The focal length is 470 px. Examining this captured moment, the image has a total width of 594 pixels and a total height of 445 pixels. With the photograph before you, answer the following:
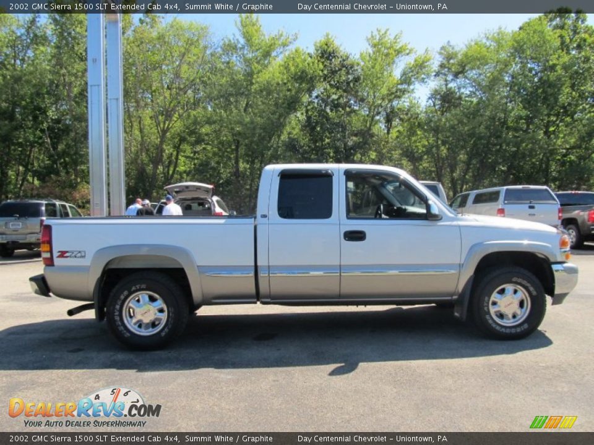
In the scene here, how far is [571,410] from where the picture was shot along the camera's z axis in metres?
3.65

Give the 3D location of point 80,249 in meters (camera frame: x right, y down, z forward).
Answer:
(-2.34, 0.29, 5.02)

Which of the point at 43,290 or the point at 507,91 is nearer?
the point at 43,290

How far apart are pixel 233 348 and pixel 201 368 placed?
69 cm

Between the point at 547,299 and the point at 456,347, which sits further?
the point at 547,299

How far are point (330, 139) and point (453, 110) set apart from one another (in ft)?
22.4

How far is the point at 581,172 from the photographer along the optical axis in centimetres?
2445

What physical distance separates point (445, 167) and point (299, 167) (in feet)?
78.9

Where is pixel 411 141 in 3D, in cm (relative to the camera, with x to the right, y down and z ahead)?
(669, -475, 2720)

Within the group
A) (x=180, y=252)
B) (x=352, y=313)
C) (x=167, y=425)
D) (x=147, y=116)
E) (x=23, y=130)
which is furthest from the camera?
(x=147, y=116)

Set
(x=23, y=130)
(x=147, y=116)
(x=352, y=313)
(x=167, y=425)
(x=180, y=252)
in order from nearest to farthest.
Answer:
1. (x=167, y=425)
2. (x=180, y=252)
3. (x=352, y=313)
4. (x=23, y=130)
5. (x=147, y=116)

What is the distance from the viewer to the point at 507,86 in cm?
2470

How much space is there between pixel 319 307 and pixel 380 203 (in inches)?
96.6

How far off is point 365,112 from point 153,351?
75.8 feet

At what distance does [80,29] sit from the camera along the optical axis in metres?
24.6

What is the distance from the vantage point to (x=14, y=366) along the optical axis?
4734 millimetres

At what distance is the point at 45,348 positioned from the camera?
17.4 ft

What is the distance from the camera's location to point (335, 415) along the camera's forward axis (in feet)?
11.7

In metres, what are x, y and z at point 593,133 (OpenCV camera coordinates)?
(15.22, -4.55, 23.92)

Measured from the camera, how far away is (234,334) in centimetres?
586

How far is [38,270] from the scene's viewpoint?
40.0 ft

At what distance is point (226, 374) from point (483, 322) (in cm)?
294

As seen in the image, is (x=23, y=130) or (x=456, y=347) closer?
(x=456, y=347)
